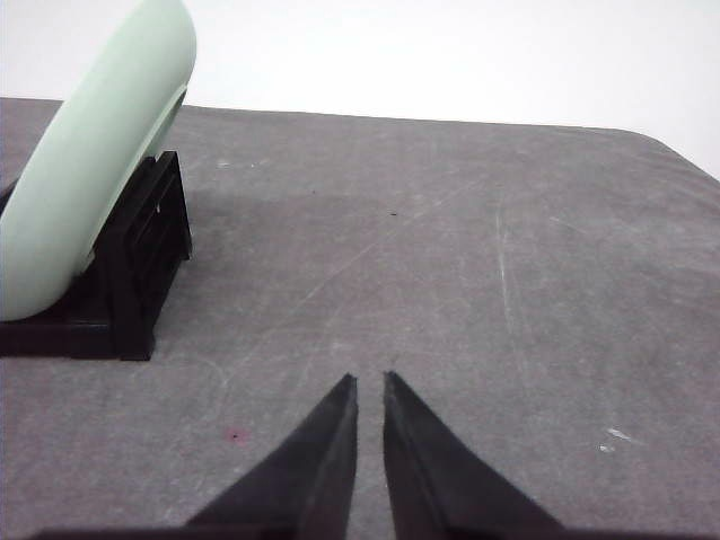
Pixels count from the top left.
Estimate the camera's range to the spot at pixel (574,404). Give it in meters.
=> 0.275 m
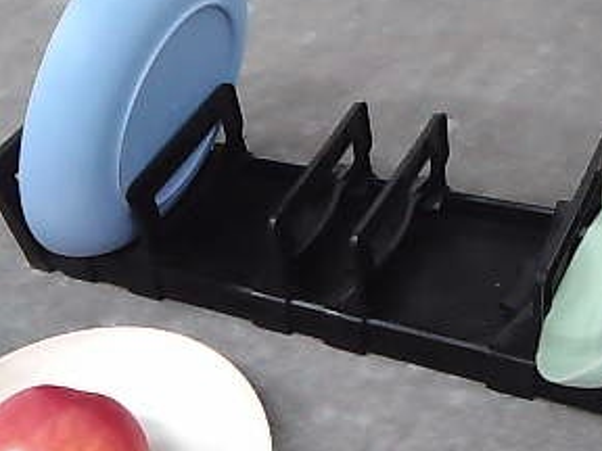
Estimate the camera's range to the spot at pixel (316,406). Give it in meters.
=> 0.467 m
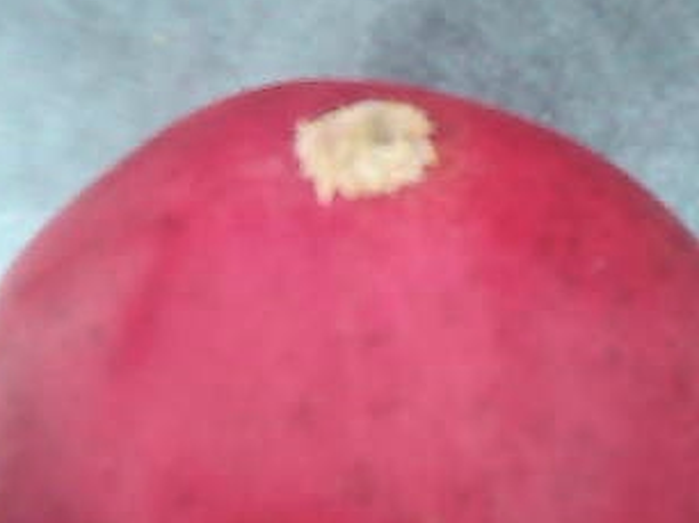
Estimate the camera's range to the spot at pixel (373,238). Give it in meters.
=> 0.076 m
